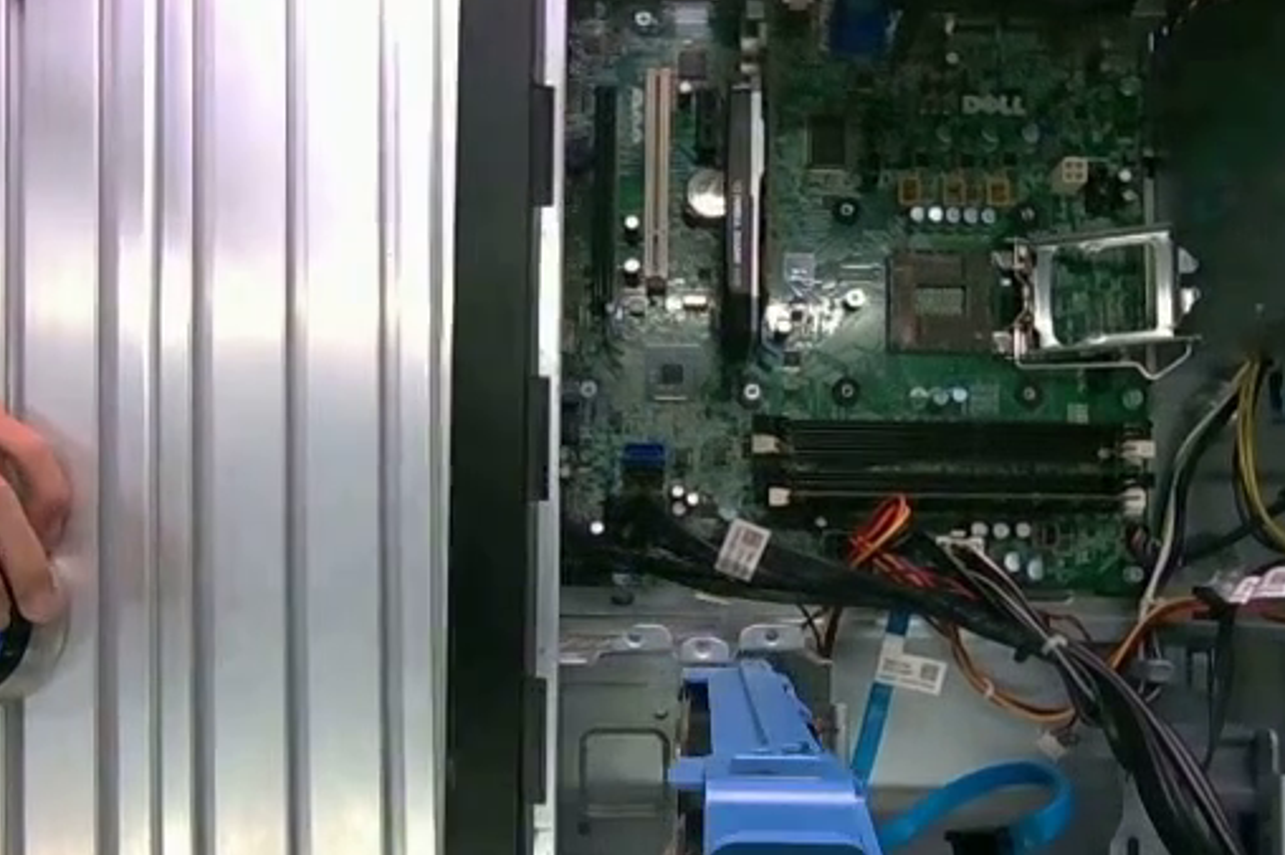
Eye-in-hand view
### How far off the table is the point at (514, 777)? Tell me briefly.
It's 0.174 metres up.

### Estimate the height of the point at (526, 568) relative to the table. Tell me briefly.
It's 0.173 metres up.

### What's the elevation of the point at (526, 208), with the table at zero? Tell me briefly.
It's 0.174 metres up.

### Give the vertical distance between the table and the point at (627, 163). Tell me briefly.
Its height is 0.019 metres.

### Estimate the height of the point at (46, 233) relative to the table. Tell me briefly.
It's 0.000 metres up.

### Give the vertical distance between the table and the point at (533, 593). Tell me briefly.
It's 0.169 metres up.

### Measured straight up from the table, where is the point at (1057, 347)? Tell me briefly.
Its height is 0.023 metres.

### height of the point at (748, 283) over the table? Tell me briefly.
It's 0.083 metres up.

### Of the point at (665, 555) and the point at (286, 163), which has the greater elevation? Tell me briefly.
It's the point at (665, 555).

